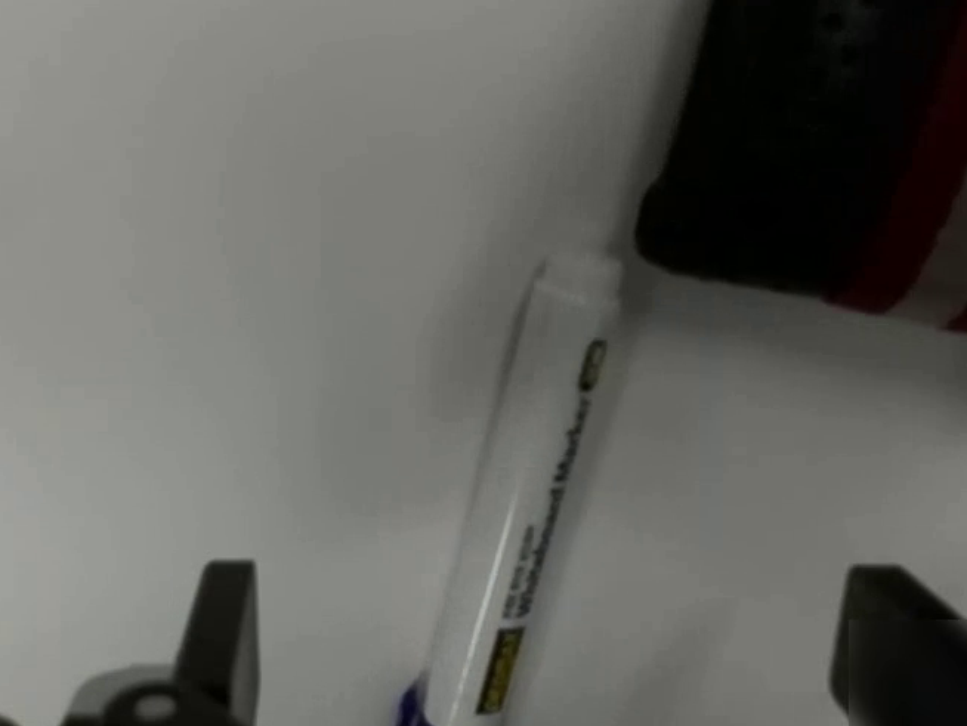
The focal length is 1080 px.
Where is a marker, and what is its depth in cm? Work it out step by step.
Location: (515, 525)
Opposite edges: (463, 526), (549, 552)
Apparent size = √((549 - 463)² + (552 - 526)²) = 90 px
True size ≈ 1.7 cm
Distance from the camera = focal length × true size / apparent size = 1080 × 1.7 / 90 = 20.4 cm
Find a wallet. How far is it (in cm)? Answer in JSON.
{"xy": [951, 126], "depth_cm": 15.2}
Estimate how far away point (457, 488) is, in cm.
20.6
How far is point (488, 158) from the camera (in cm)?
18.1
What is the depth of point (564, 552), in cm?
21.2
